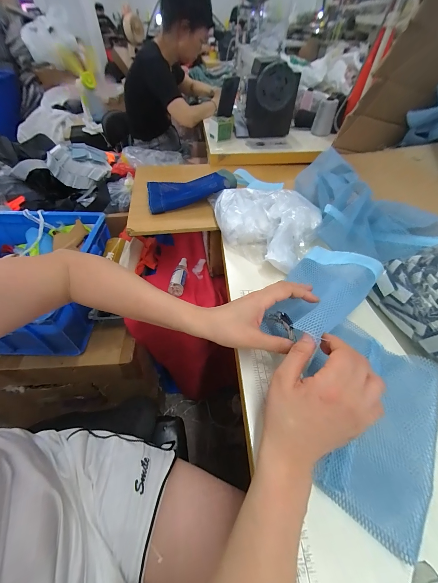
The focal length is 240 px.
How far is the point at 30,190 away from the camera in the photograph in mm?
767

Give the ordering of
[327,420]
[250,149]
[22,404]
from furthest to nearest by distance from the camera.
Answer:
[250,149] → [22,404] → [327,420]

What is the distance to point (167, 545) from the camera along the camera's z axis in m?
0.32

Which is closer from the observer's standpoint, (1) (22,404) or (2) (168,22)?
(1) (22,404)

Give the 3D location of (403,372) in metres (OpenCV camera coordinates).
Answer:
(0.237, 0.102, 0.327)

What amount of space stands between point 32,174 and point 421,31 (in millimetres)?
1075

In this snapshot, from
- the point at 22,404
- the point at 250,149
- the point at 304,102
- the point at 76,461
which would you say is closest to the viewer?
the point at 76,461

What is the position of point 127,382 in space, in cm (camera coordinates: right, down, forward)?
(-25.9, 25.0, 67.0)

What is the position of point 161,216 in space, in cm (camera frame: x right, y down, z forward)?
(-13.7, -17.9, 53.6)

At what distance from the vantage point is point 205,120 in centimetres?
96.0

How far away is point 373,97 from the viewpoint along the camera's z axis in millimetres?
519

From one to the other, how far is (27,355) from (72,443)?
0.937ft

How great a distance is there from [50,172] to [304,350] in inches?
36.44

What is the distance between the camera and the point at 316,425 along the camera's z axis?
23.3cm

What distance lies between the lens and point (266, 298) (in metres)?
0.30

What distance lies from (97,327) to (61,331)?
0.12 m

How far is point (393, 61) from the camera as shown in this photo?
466 mm

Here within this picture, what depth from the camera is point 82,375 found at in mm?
591

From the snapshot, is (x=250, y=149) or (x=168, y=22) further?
(x=168, y=22)

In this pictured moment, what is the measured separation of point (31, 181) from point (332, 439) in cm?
106.2

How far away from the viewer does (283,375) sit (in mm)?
261

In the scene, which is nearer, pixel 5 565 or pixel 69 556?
pixel 5 565

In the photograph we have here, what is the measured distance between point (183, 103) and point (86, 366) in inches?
42.66
